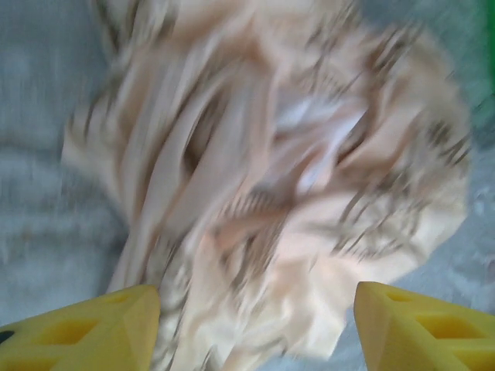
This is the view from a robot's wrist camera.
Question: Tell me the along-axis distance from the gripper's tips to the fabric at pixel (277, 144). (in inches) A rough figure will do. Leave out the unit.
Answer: 4

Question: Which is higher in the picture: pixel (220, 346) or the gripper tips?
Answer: the gripper tips

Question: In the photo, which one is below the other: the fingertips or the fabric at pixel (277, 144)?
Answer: the fingertips

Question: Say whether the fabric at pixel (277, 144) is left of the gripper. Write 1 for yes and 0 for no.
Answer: 0

